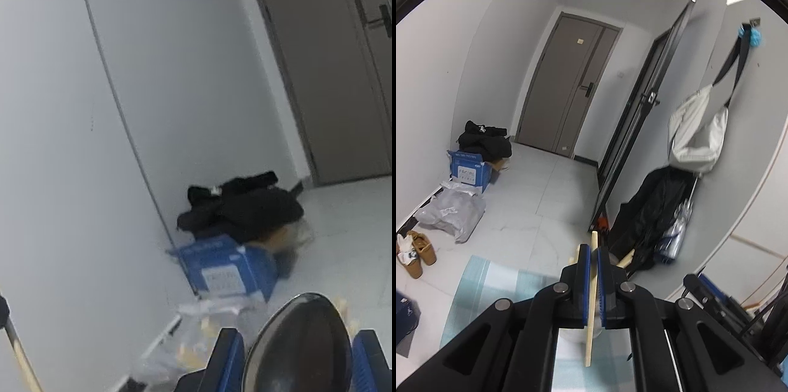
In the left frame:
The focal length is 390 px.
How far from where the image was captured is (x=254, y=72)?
7.724 feet

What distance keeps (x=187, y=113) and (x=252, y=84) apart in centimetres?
74.0

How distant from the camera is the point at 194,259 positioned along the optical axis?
1.469 meters

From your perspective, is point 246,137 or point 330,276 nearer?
point 330,276

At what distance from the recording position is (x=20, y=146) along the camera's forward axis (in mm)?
1074

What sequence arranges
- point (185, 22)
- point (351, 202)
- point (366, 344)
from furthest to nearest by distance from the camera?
point (351, 202), point (185, 22), point (366, 344)

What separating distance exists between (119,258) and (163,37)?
99.3cm

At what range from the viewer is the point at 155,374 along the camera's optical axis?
1067 millimetres

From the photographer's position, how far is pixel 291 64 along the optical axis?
95.43 inches

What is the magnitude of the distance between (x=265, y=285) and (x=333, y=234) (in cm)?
55.0

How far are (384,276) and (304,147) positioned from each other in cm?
143.3

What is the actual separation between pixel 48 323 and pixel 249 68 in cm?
183.6

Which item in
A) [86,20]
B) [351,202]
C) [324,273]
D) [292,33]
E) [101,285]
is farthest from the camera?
[292,33]

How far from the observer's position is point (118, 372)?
1.171m

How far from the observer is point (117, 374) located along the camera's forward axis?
116.6 centimetres

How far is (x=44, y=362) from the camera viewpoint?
3.253 feet

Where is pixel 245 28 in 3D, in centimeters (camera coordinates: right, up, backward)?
(26.0, 107.1, -234.1)

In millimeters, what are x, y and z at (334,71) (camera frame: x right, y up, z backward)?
(831, 802, -2278)

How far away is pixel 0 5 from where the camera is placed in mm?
1041

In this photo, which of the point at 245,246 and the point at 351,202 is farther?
the point at 351,202

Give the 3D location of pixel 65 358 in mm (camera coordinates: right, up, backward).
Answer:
(-406, -452, -1046)

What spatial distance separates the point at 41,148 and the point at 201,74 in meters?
1.005

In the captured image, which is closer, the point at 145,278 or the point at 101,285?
the point at 101,285
